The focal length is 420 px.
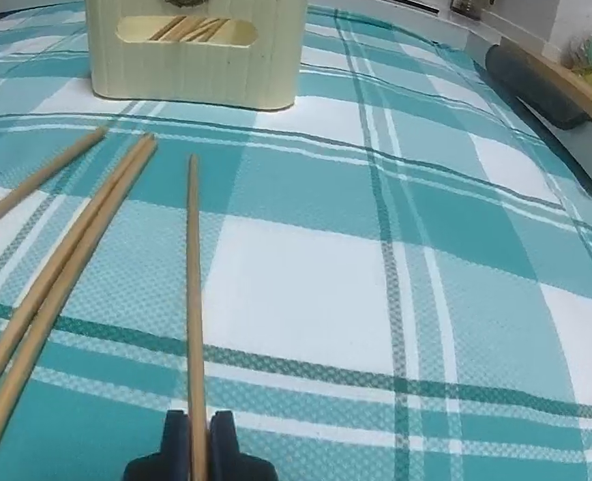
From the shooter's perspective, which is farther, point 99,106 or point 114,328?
point 99,106

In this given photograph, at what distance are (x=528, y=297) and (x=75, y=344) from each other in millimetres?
216

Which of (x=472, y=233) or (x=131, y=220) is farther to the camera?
(x=472, y=233)

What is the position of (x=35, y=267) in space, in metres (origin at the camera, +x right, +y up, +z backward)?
(-0.108, -0.008, -0.151)

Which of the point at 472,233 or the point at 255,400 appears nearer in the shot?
the point at 255,400

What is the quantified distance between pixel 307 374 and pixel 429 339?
5.7cm

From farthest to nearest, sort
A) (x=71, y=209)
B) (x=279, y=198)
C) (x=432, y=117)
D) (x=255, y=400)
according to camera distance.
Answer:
(x=432, y=117), (x=279, y=198), (x=71, y=209), (x=255, y=400)

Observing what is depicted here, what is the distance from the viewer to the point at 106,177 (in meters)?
0.21

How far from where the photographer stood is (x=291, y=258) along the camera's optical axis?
18.3cm

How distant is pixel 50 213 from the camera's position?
0.18 metres

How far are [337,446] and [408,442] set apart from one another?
26mm

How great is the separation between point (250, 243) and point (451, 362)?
100 millimetres

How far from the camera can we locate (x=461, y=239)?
222 millimetres

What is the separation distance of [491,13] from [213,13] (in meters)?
1.05

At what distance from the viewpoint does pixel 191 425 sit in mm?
113

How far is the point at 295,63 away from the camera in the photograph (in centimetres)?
28.9

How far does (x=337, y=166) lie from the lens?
0.829 ft

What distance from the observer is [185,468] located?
3.37 inches

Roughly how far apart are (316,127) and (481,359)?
0.19 metres

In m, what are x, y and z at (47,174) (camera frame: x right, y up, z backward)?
(-0.134, 0.042, -0.201)

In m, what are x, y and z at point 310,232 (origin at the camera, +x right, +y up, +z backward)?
(0.007, 0.004, -0.199)

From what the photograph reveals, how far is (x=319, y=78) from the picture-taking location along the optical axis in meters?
0.38

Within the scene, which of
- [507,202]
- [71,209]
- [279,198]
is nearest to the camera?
[71,209]
